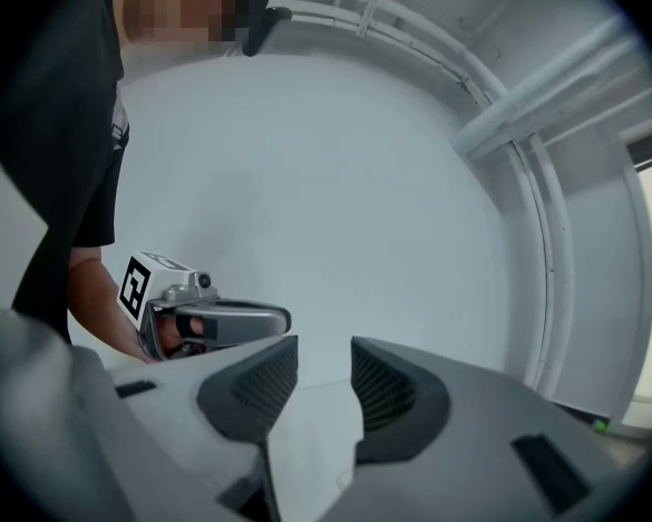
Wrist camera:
straight-line distance point x=443, y=289 to point x=330, y=221 (m): 0.656
depth to point x=430, y=155 (m): 0.821
point x=473, y=162 depth (from camera) (m): 0.919
farthest of point x=330, y=221 and point x=235, y=257: point x=330, y=221
measured depth of point x=381, y=322 (m): 0.664
camera depth of point x=252, y=114 (m): 0.612
point x=443, y=289 z distance from camera (m): 0.740
line length point x=235, y=257 to point x=252, y=114 (m): 0.680
